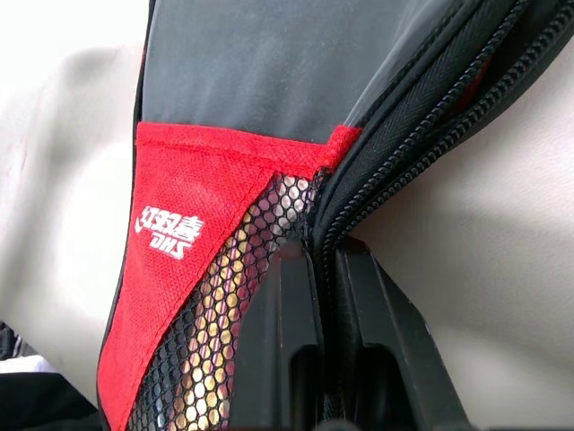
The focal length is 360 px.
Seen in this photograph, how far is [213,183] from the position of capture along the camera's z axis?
0.116 m

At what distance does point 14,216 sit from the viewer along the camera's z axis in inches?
11.99

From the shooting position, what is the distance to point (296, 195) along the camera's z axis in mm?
97

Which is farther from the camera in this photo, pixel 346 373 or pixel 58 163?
pixel 58 163

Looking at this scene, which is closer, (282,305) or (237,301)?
(282,305)

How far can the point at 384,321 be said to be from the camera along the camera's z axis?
0.209 ft

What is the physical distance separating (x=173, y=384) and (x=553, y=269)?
10.8 centimetres

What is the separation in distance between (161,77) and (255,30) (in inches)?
2.10

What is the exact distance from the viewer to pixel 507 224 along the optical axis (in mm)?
85

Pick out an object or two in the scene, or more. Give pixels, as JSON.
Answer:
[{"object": "mesh", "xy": [223, 296]}]

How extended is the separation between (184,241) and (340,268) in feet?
0.207

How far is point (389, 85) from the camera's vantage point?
7.5 cm

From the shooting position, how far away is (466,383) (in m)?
0.085

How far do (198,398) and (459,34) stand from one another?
4.41 inches

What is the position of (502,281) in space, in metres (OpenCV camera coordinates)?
(0.052, 0.016, 0.083)

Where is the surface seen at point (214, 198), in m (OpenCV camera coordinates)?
(-0.022, -0.005, 0.114)

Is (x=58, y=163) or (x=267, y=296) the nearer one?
(x=267, y=296)

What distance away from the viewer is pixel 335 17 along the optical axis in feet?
0.354
